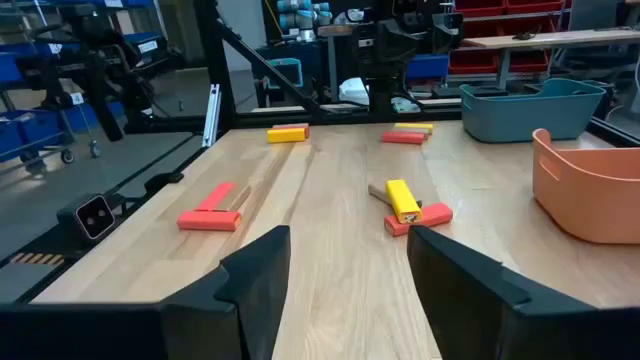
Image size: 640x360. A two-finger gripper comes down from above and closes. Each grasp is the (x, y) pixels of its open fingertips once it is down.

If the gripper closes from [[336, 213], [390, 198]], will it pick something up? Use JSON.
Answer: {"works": false, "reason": "finger_hits_object"}

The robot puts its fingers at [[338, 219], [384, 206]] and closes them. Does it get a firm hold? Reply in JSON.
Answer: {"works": false, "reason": "finger_hits_object"}

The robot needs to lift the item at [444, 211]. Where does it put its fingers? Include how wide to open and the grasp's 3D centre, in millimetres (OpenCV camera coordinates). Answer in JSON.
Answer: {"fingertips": [[380, 195], [425, 229]], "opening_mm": 87, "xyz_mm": [94, 34, 384]}

